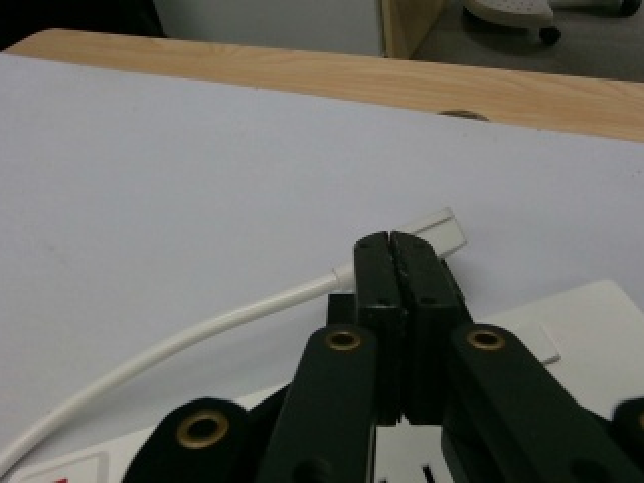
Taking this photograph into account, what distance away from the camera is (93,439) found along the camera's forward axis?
0.17 m

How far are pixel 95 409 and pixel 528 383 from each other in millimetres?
178

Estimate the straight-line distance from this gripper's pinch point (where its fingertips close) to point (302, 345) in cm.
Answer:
8.3

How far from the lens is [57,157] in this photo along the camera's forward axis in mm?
316

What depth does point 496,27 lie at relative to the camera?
60.49 inches

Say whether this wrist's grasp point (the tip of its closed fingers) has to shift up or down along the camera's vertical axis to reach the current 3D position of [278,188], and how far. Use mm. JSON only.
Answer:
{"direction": "up", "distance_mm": 37}

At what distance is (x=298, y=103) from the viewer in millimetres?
303

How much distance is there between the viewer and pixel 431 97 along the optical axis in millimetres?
317

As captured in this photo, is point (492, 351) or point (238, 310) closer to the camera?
point (492, 351)

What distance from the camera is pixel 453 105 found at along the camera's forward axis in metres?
0.31

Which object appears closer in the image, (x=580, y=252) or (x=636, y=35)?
(x=580, y=252)

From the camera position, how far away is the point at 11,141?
1.128ft

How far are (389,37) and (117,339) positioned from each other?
4.348 feet

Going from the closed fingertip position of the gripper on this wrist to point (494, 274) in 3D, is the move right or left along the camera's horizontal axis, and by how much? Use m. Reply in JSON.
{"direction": "right", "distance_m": 0.058}

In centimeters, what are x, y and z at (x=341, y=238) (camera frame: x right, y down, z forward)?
(1.0, -0.2, 21.6)

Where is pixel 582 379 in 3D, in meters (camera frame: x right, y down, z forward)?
(0.079, 0.042, 0.128)

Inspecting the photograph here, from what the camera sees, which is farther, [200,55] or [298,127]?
[200,55]

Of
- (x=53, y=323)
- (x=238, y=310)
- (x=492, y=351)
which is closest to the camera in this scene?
(x=492, y=351)

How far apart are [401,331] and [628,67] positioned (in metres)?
1.58

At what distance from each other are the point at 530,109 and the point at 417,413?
27.3 centimetres

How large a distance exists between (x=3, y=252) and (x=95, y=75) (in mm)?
203

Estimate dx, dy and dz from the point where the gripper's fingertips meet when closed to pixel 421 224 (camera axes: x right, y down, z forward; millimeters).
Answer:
(22, -13, 53)

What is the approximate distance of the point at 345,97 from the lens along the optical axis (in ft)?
1.11

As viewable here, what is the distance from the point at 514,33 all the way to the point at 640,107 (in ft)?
4.79

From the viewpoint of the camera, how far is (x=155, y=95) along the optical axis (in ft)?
1.15

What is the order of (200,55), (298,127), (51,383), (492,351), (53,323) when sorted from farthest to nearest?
(200,55) → (298,127) → (53,323) → (51,383) → (492,351)

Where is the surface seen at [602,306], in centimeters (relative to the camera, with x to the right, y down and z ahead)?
(9.5, 2.2, 14.1)
